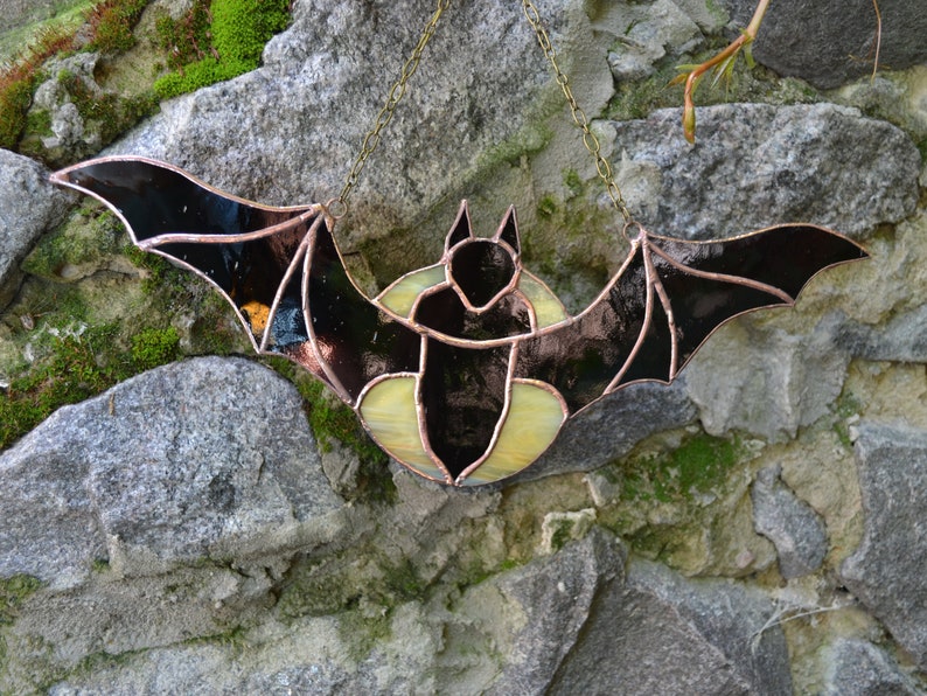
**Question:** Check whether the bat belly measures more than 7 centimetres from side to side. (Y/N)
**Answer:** N

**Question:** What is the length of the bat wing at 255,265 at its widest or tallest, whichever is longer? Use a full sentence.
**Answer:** In real life, the bat wing at 255,265 is about 14.8 centimetres long.

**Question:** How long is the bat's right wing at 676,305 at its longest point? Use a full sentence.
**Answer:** A ruler laid along the bat's right wing at 676,305 would read about 13.7 centimetres.

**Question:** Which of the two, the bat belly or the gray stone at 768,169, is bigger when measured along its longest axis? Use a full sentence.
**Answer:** Physically, out of the gray stone at 768,169 and the bat belly, the larger is the gray stone.

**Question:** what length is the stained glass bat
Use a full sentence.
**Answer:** Measured end to end, the stained glass bat is approximately 31.3 centimetres.

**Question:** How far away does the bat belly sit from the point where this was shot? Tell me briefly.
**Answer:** The scene depth at the bat belly is 47.4 centimetres.

